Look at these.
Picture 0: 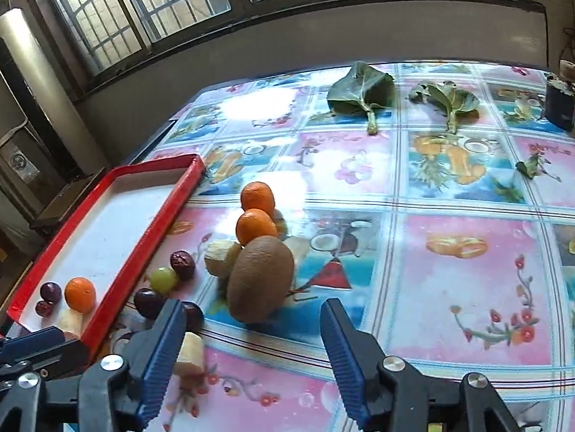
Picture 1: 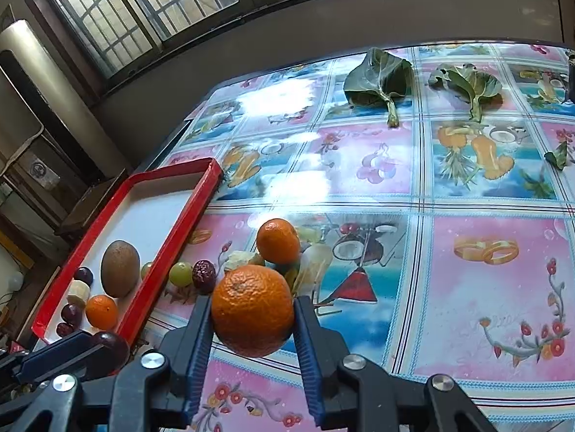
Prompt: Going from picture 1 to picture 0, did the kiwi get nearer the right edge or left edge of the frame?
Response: right edge

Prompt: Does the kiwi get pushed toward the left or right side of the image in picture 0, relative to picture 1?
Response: right

